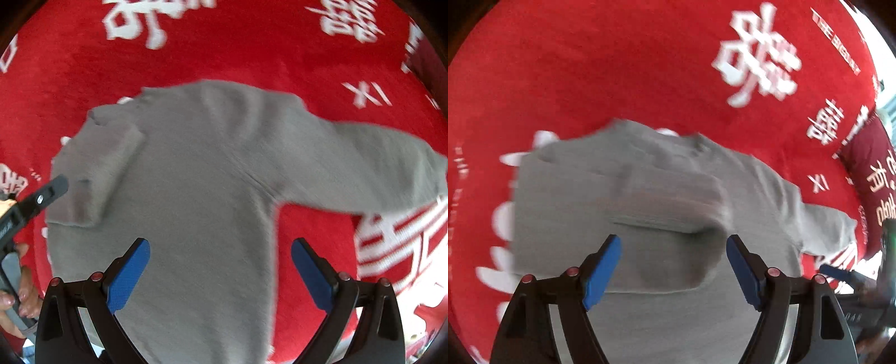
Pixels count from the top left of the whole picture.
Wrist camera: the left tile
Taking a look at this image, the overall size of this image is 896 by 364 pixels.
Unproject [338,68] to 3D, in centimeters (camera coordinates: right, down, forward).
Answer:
(23.0, -23.8, 20.9)

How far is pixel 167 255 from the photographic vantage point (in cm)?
16.9

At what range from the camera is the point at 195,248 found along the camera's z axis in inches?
6.54

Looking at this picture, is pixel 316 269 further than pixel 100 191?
No

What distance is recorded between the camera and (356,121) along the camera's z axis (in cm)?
18.4

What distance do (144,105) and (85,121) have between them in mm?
160

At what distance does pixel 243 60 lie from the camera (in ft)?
0.748

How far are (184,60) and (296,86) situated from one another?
0.186 meters

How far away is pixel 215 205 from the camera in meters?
0.173

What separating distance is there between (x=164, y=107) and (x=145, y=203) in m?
0.144

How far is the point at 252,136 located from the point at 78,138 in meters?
0.341

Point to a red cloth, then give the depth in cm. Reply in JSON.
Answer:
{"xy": [224, 50], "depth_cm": 21.1}

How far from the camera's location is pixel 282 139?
0.181m

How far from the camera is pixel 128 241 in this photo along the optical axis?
0.591ft

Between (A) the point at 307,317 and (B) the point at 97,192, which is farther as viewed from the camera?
(B) the point at 97,192

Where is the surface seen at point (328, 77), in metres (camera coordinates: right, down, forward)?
(0.194, -0.202, 0.214)

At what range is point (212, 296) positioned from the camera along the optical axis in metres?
0.152

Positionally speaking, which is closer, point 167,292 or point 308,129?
point 167,292
